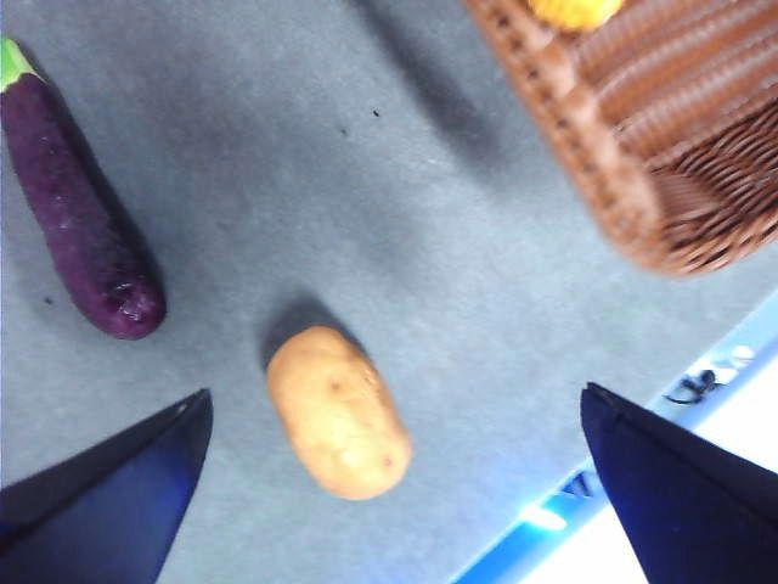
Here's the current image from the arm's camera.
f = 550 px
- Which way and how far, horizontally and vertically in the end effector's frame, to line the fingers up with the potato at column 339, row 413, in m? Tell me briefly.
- Shift 0.028 metres to the left and 0.073 metres down.
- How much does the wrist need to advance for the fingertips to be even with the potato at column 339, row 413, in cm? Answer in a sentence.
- Projected onto the approach axis, the distance from the fingertips to the potato at column 339, row 413 comes to 11.0 centimetres.
